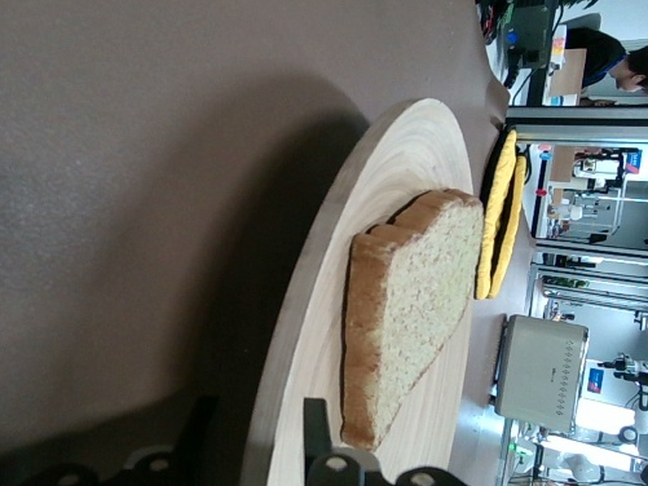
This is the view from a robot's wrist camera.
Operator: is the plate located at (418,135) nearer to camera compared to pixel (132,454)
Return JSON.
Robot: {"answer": false}
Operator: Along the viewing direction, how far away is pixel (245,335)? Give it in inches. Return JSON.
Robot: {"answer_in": 7.6}
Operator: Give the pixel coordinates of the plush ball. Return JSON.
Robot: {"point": null}
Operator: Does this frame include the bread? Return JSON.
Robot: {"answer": true}
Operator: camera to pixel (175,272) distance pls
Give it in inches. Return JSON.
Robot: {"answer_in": 6.0}
